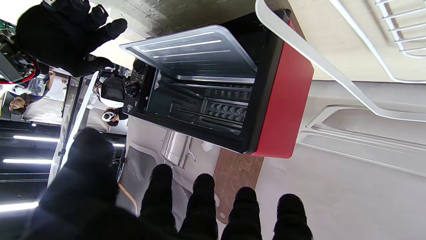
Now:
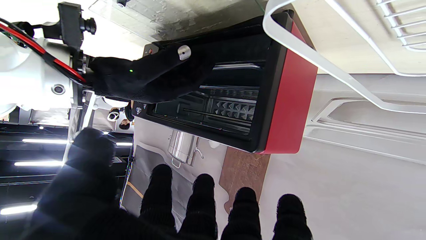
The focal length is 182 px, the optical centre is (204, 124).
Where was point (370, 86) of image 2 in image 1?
[366, 93]
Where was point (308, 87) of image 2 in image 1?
[303, 90]
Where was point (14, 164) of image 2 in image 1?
[3, 160]
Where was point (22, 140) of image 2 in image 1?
[12, 137]
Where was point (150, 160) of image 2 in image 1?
[142, 161]
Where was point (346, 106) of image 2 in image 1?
[341, 113]
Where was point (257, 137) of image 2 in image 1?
[248, 137]
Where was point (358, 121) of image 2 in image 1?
[353, 129]
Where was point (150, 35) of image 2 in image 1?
[145, 32]
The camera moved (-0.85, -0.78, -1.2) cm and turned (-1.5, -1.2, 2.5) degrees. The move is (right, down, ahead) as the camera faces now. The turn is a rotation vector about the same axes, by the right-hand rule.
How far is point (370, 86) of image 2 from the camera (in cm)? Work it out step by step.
In image 1: (366, 93)
Lens distortion: small
Without the rotation = (366, 93) rotated by (1.5, 1.2, -2.5) degrees = (372, 80)
Parallax in y = 80 − 86 = -6 px, too small to triangulate
Depth ≈ 37.4 cm
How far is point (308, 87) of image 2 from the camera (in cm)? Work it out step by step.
In image 1: (303, 90)
Lens distortion: small
Without the rotation = (303, 90) rotated by (1.5, 1.2, -2.5) degrees = (307, 80)
Parallax in y = 80 − 87 = -7 px, too small to triangulate
Depth ≈ 30.5 cm
